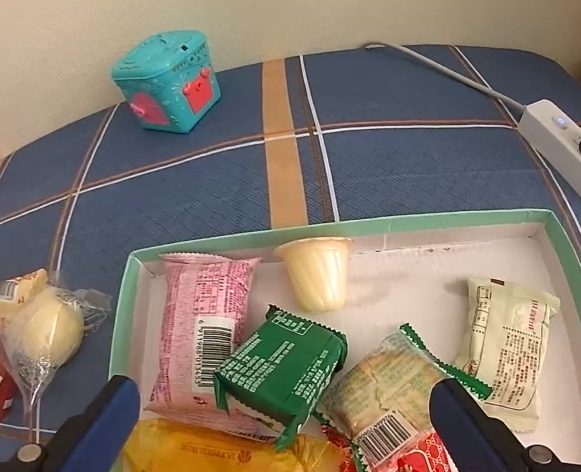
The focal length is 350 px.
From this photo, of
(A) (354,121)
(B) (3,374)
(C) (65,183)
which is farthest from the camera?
(C) (65,183)

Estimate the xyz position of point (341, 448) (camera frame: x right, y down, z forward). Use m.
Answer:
(0.025, 0.101, 0.145)

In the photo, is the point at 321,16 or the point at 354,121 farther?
the point at 321,16

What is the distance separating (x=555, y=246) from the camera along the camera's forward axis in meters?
0.19

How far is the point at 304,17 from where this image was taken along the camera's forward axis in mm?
343

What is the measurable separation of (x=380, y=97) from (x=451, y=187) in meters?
0.12

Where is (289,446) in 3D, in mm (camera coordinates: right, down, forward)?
(0, 88, 128)

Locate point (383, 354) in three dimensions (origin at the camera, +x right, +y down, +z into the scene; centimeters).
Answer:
(4.7, 5.9, 16.5)

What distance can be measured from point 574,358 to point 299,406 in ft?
0.60

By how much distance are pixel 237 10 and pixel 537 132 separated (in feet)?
1.07

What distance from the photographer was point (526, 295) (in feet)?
0.56

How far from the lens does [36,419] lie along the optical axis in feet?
0.60

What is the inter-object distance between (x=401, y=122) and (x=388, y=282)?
15.3cm

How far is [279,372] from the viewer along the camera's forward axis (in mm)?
137

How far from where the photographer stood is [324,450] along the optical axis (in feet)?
0.45

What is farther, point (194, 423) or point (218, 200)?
point (218, 200)

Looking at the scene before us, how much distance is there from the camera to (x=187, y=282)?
18.5 cm

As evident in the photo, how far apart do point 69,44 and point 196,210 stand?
0.29m

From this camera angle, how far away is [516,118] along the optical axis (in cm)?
28.2

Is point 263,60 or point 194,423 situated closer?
point 194,423

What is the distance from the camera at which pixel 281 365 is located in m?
0.14

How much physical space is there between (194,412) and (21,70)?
45.5cm

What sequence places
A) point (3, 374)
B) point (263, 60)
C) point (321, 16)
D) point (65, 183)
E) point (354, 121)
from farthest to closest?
point (263, 60) > point (321, 16) > point (65, 183) > point (354, 121) > point (3, 374)
